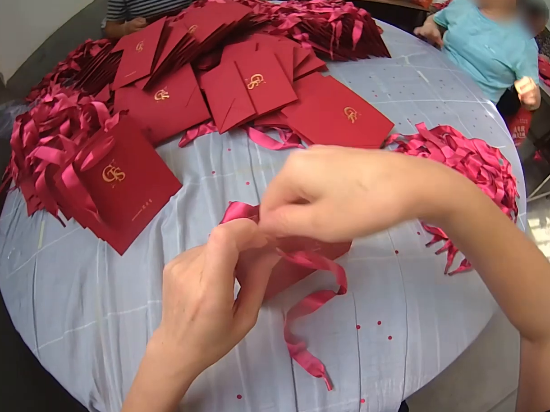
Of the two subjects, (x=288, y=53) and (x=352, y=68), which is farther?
(x=352, y=68)

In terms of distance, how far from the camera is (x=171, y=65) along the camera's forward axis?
45.4 centimetres

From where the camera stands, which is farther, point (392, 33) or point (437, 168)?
point (392, 33)

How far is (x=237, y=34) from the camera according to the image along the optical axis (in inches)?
24.63

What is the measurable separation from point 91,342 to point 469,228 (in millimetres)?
416

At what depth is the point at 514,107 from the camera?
1.337m

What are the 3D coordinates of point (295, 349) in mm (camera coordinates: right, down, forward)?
(19, 151, 265)

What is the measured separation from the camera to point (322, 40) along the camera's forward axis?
57.6 cm

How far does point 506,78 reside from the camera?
0.626m

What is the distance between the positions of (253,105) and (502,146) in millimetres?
560

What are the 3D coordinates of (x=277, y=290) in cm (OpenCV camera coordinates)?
(0.2, 9.8, 31.5)

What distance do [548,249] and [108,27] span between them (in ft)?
9.291

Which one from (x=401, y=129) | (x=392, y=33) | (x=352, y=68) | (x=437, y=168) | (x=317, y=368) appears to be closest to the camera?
(x=437, y=168)

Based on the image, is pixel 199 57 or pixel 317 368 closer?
pixel 317 368

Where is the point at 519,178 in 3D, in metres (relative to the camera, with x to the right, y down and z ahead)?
(0.506, -0.070, 0.412)

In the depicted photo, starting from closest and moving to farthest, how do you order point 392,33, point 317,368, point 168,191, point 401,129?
point 317,368
point 168,191
point 401,129
point 392,33

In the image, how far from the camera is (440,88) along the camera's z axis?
57.5cm

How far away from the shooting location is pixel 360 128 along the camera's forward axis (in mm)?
431

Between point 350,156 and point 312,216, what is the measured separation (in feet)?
0.131

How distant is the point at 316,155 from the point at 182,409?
0.294 metres

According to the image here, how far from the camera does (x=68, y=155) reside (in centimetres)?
30.7

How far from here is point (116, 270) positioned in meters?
0.328

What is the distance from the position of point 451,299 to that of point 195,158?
0.432 m
